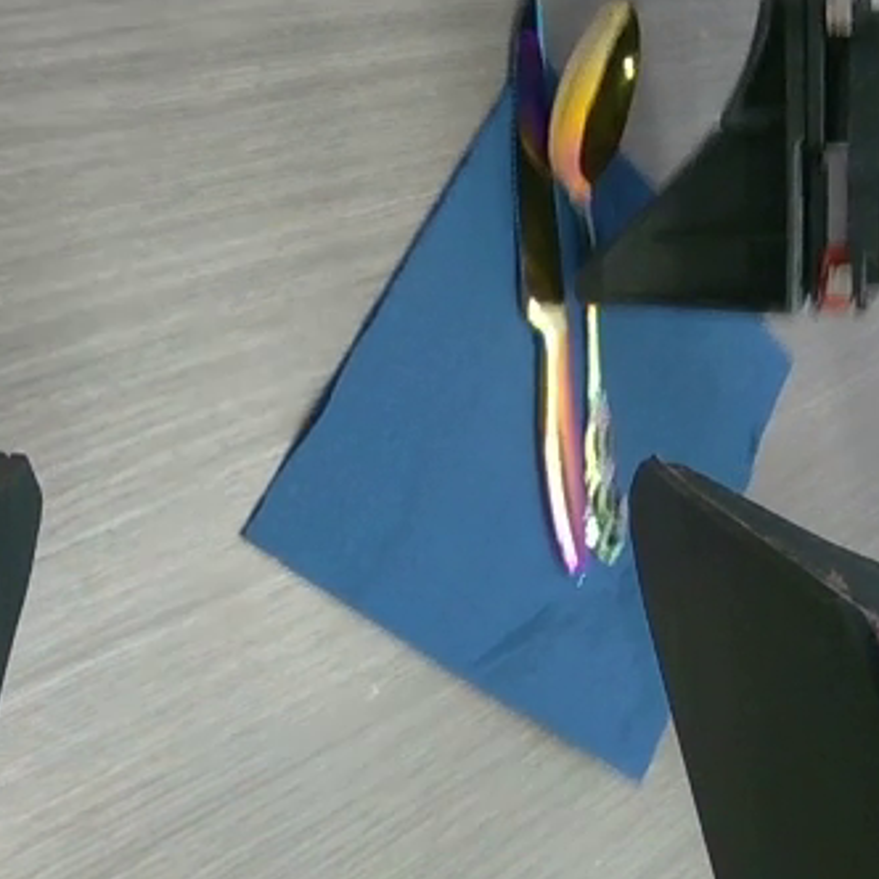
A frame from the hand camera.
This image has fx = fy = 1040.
Q1. Estimate how far from the lens the napkin @ <401, 504> is. Use centimetres. Digits only.
A1. 34.8

Q2. Please estimate the fingertips' distance from the knife @ <544, 297>. Use centimetres. Digits only.
A2. 23.8

Q3. sideways offset the napkin @ <401, 504> vs gripper
Use centimetres. Digits only. Positive means left.
A3. -2.0

